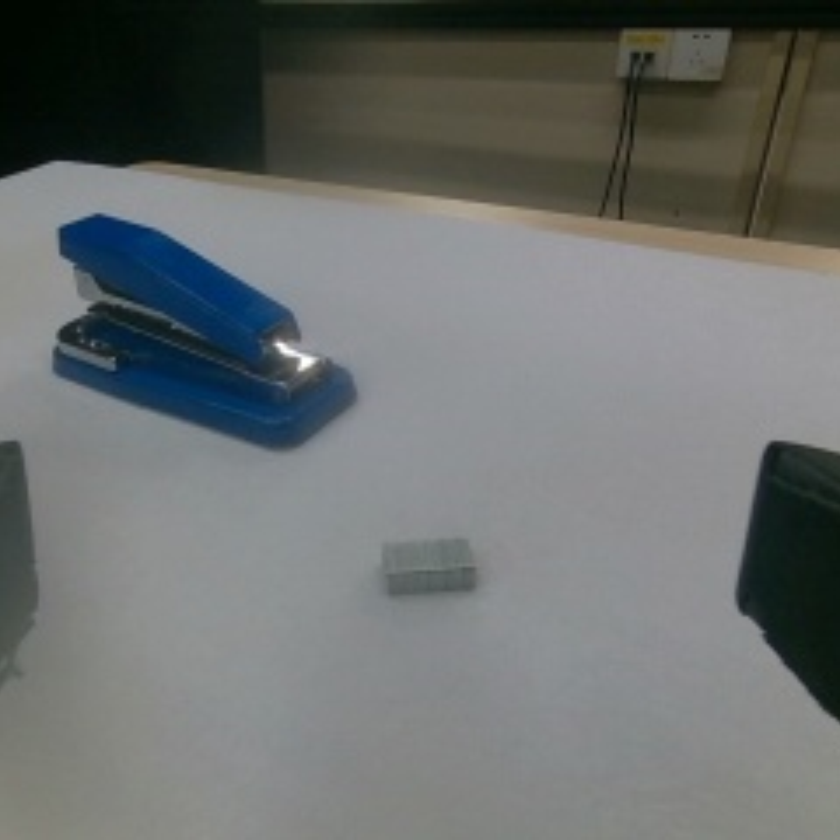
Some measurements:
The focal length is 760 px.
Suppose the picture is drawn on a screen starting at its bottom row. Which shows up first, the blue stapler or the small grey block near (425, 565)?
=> the small grey block
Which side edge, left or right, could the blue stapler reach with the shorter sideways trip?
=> left
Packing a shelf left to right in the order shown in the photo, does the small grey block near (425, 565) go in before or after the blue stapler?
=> after
